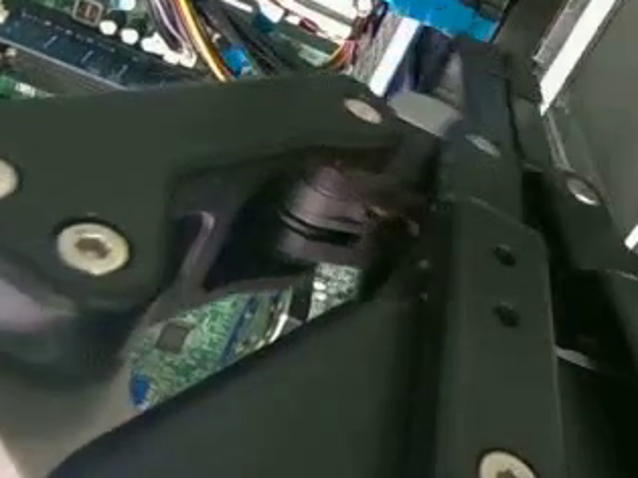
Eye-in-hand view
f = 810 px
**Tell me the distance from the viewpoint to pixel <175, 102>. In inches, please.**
3.7 in.

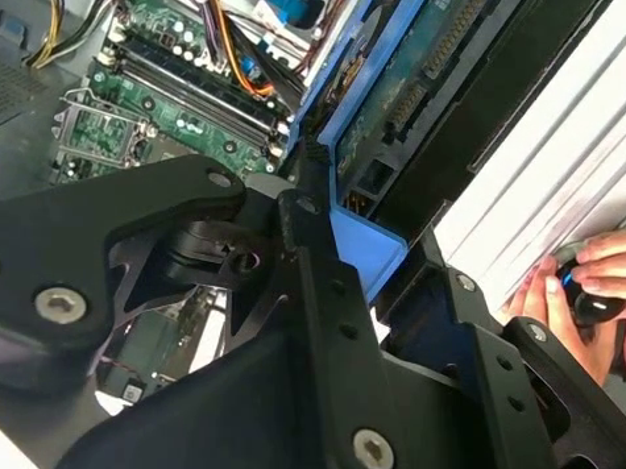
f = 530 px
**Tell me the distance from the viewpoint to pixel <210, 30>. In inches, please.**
13.8 in.

